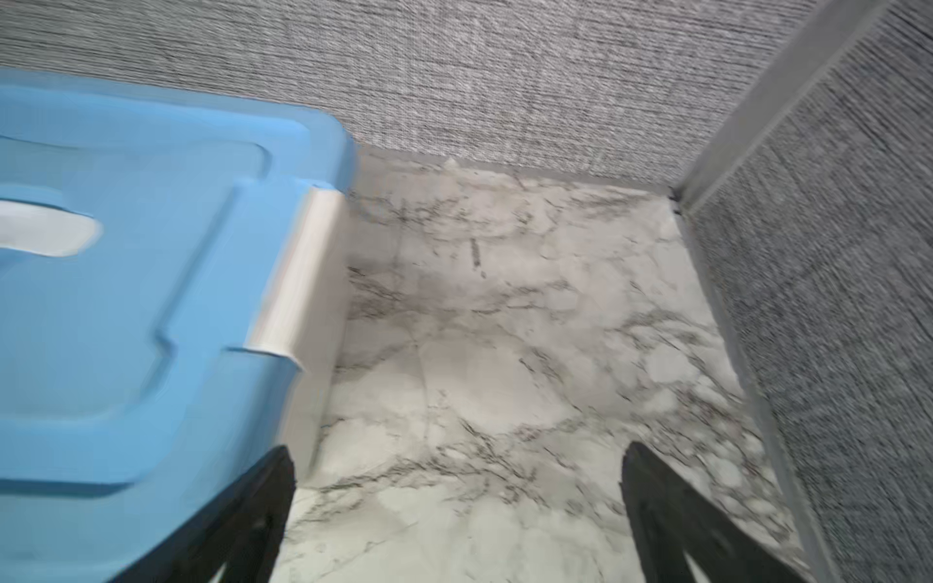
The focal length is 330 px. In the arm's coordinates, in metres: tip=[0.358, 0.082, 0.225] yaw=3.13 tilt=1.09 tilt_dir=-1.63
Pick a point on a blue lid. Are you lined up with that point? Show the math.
Blue lid: at (192, 173)
Going straight down, the gripper lands at: (427, 508)
Gap right in the picture: about -0.147 m
Gap up in the picture: about 0.144 m
Picture right, in the arm's axes = (cos(yaw), sin(yaw)) = (cos(3.13), sin(3.13)) = (-1.000, 0.012)
Picture up, in the arm's axes = (-sin(yaw), cos(yaw)) = (-0.012, -1.000)
Move = gap right * picture right + gap up * picture up = -0.147 * (-1.000, 0.012) + 0.144 * (-0.012, -1.000) = (0.145, -0.146) m
New position = tip + move = (0.358, 0.082) + (0.145, -0.146) = (0.503, -0.064) m
Distance to move = sqrt(0.145^2 + (-0.146)^2) = 0.206 m
Lined up (within 0.02 m)? 0.206 >= 0.02, so no
